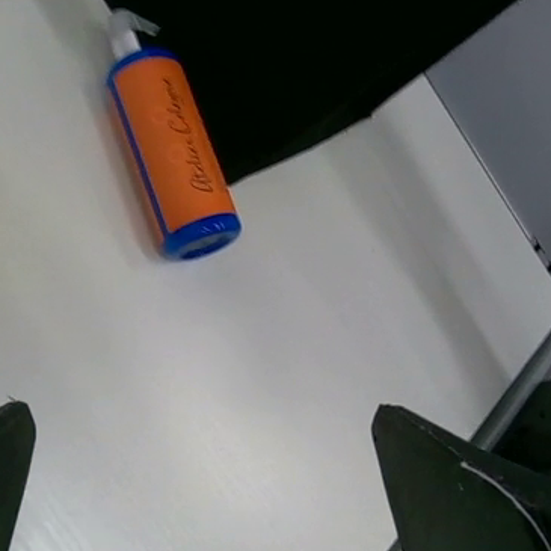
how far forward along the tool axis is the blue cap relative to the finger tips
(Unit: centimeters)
21.8 cm

